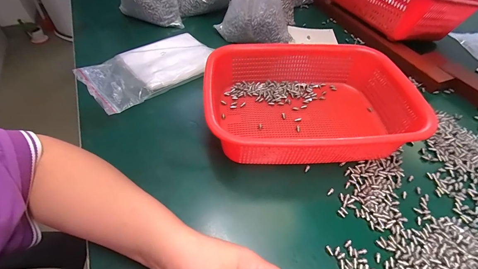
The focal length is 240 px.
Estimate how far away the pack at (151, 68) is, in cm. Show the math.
Edge pixels: (88, 92), (213, 50)
Real size ~ 24.4 cm
Size in pixels = sqrt((213 - 88)**2 + (92 - 50)**2) = 132 px
Distance = focal length * real size / size in pixels = 240 * 24.4 / 132 = 44.4 cm
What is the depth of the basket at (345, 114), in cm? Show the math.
Edge pixels: (204, 116), (436, 116)
Real size ~ 34.0 cm
Size in pixels = 436 - 204 = 232 px
Distance = focal length * real size / size in pixels = 240 * 34.0 / 232 = 35.2 cm
